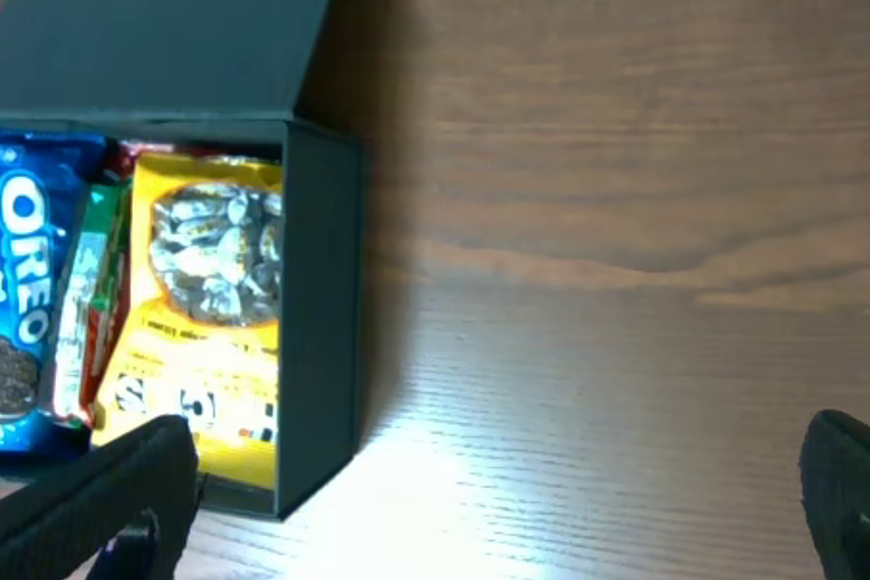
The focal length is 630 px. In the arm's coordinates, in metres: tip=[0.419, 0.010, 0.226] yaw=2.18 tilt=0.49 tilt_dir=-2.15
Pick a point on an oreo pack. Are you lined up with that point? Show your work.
Oreo pack: at (45, 162)
Spot straight below the gripper: (579, 311)
Gap right in the picture ≈ -0.268 m
Gap up in the picture ≈ 0.075 m
Picture right, in the arm's axes = (cos(yaw), sin(yaw)) = (cos(2.18), sin(2.18)) = (-0.572, 0.820)
Picture up, in the arm's axes = (-sin(yaw), cos(yaw)) = (-0.820, -0.572)
Move = gap right × picture right + gap up × picture up = -0.268 × (-0.572, 0.820) + 0.075 × (-0.820, -0.572) = (0.092, -0.263) m
Goal = tip + move = (0.419, 0.010) + (0.092, -0.263) = (0.511, -0.253) m
Length of the move = √(0.092² + (-0.263)²) = 0.279 m
Lined up (within 0.02 m)? 0.279 ≥ 0.02, so no
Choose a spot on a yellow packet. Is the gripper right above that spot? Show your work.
Yellow packet: at (194, 360)
Spot straight below the gripper: (579, 311)
Gap right in the picture ≈ -0.179 m
Gap up in the picture ≈ -0.021 m
Picture right, in the arm's axes = (cos(yaw), sin(yaw)) = (cos(2.18), sin(2.18)) = (-0.572, 0.820)
Picture up, in the arm's axes = (-sin(yaw), cos(yaw)) = (-0.820, -0.572)
Move = gap right × picture right + gap up × picture up = -0.179 × (-0.572, 0.820) + (-0.021) × (-0.820, -0.572) = (0.120, -0.135) m
Goal = tip + move = (0.419, 0.010) + (0.120, -0.135) = (0.539, -0.125) m
Length of the move = √(0.120² + (-0.135)²) = 0.181 m
Lined up (within 0.02 m)? 0.181 ≥ 0.02, so no
